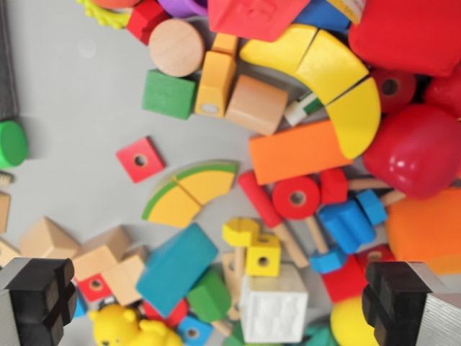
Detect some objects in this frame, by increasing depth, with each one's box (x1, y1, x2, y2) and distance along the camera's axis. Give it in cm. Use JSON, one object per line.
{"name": "red square block", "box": [349, 0, 461, 76], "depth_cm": 27.1}
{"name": "round wooden block", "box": [149, 19, 205, 77], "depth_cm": 29.2}
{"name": "red square block", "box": [126, 0, 171, 45], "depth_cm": 29.3}
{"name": "red toy apple", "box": [364, 105, 461, 198], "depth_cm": 29.6}
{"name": "green wooden block", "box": [142, 70, 197, 120], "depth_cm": 31.2}
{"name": "orange rectangular block", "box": [73, 226, 130, 281], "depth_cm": 33.8}
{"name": "orange rectangular block", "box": [249, 120, 352, 185], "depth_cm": 33.9}
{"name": "orange rectangular block", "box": [385, 188, 461, 275], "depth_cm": 34.3}
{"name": "white textured block", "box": [240, 264, 308, 343], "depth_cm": 34.9}
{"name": "toy melon slice", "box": [142, 178, 202, 229], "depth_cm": 35.0}
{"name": "teal wooden block", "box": [136, 223, 218, 317], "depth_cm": 35.1}
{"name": "toy melon slice", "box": [174, 161, 238, 205], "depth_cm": 35.2}
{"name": "red square block", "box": [116, 137, 164, 183], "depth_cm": 36.0}
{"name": "green wooden block", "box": [187, 267, 231, 323], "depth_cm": 36.3}
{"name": "yellow toy bear", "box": [89, 304, 182, 346], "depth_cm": 36.8}
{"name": "red square block", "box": [321, 254, 367, 303], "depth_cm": 37.4}
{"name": "red square block", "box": [355, 244, 395, 273], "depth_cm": 38.0}
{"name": "red square block", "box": [76, 274, 112, 302], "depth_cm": 38.6}
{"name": "red square block", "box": [143, 299, 189, 327], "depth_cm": 39.6}

